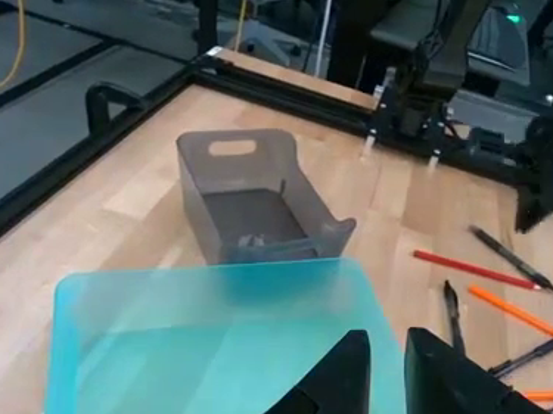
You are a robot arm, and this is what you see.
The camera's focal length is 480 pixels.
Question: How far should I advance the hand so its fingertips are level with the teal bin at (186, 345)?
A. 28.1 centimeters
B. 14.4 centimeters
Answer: A

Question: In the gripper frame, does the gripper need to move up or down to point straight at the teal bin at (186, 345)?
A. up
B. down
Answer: B

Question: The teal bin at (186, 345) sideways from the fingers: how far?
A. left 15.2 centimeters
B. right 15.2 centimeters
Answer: A

